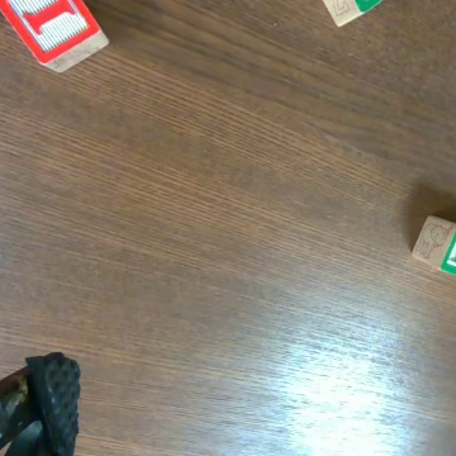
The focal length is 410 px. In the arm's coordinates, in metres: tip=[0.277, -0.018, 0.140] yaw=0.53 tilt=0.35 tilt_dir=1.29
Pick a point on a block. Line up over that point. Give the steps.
Block: pixel (56, 25)
Where the gripper would land: (211, 231)
Error right in the image: about -0.066 m
Error up in the image: about 0.099 m
Image right, in the arm's axes = (cos(yaw), sin(yaw)) = (cos(0.53), sin(0.53)) = (0.863, 0.506)
Image up, in the arm's axes = (-sin(yaw), cos(yaw)) = (-0.506, 0.863)
Move = error right * image right + error up * image up = -0.066 * (0.863, 0.506) + 0.099 * (-0.506, 0.863) = (-0.107, 0.052) m
Goal = tip + move = (0.277, -0.018) + (-0.107, 0.052) = (0.170, 0.034) m
Distance to move = sqrt((-0.107)^2 + 0.052^2) = 0.119 m
Lined up before the move (within 0.02 m)? 0.119 >= 0.02, so no
